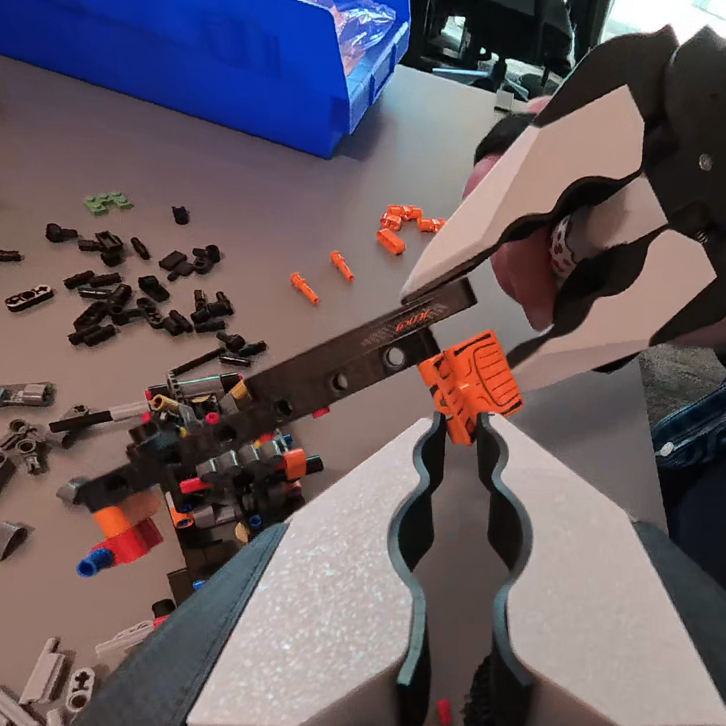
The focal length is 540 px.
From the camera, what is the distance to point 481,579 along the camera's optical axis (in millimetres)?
244

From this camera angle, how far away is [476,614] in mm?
232

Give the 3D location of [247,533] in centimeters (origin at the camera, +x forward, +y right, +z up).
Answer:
(23.7, -4.9, -7.5)

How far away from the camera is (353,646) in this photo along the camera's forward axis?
0.068 m

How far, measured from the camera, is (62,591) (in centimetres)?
23.2

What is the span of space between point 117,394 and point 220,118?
28.5 cm

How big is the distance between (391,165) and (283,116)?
9.0cm

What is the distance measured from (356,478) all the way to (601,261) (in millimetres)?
141

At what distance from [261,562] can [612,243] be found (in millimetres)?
183

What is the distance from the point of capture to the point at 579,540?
0.081m

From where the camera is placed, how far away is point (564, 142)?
172mm

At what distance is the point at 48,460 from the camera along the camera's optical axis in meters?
0.276

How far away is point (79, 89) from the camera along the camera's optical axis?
1.692ft

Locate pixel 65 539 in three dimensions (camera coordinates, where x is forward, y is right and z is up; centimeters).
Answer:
(24.8, -12.5, -7.8)

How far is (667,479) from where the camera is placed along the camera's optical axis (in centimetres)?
31.8

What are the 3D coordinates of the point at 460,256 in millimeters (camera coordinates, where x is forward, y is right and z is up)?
(158, 28, 28)
